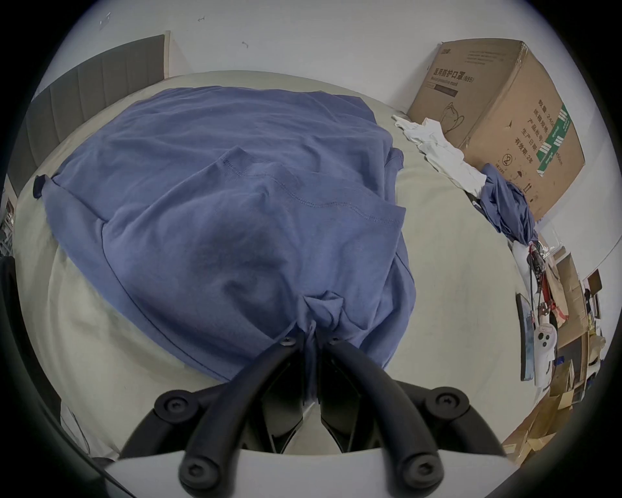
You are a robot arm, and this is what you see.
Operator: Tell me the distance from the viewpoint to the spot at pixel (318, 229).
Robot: It's 13 centimeters away.
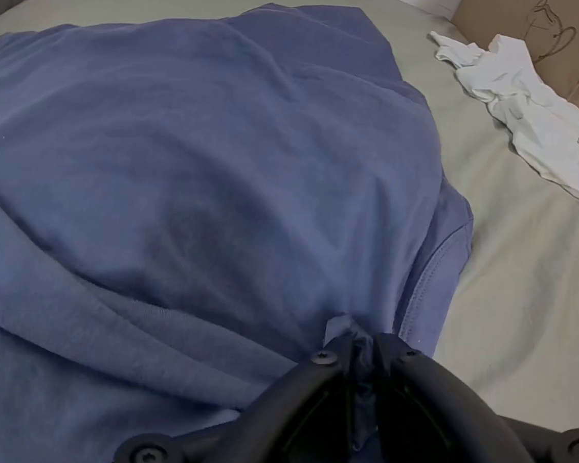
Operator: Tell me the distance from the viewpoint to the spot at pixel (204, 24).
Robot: It's 21 centimeters away.
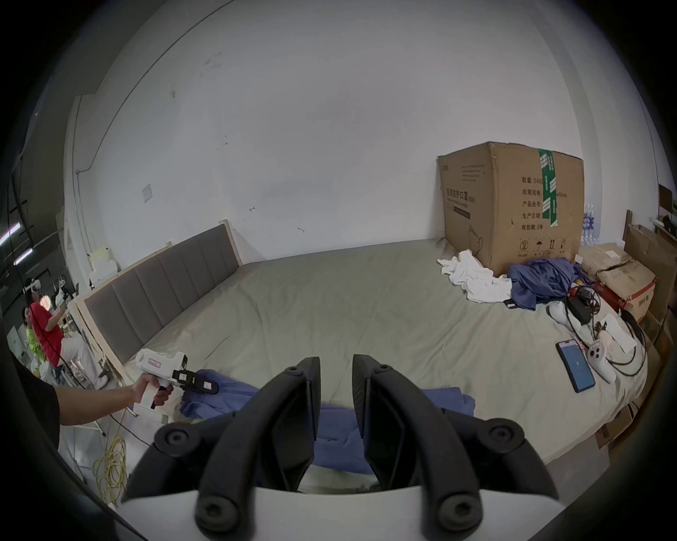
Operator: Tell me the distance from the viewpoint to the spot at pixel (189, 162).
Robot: It's 120 centimeters away.
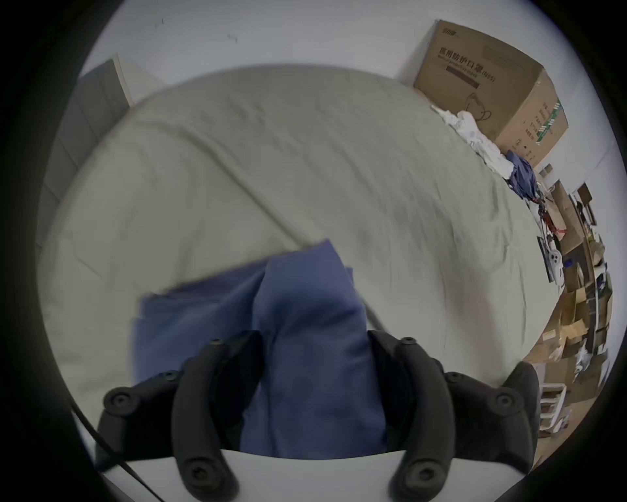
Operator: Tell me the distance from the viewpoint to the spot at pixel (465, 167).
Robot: It's 32 centimeters away.
